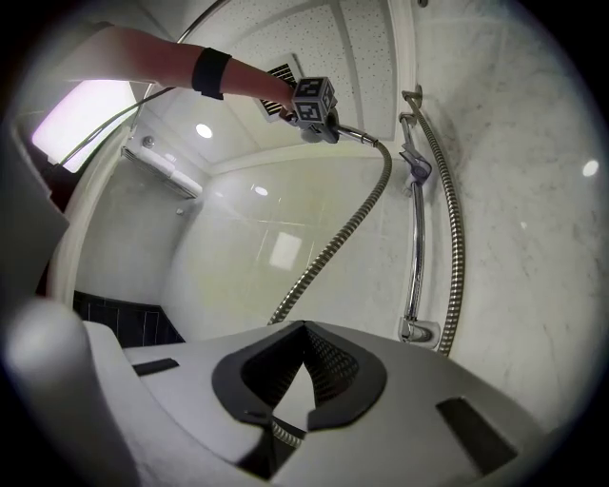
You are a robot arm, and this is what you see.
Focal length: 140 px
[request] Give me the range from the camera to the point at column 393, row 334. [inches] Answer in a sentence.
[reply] The point at column 393, row 334 lies at roughly 14.2 inches from the camera.
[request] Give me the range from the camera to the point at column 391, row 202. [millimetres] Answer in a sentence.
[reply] Seen from the camera, the point at column 391, row 202 lies at a depth of 491 millimetres.
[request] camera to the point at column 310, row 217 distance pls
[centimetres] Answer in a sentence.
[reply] Seen from the camera, the point at column 310, row 217 lies at a depth of 58.6 centimetres.
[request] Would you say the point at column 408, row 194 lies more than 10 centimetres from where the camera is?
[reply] yes
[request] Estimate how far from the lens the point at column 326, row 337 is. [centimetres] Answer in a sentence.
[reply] Along the camera's viewing axis, the point at column 326, row 337 is 8.4 centimetres out.
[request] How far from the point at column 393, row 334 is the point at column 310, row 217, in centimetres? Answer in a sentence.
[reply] The vector from the point at column 310, row 217 to the point at column 393, row 334 has a length of 51.4 centimetres.
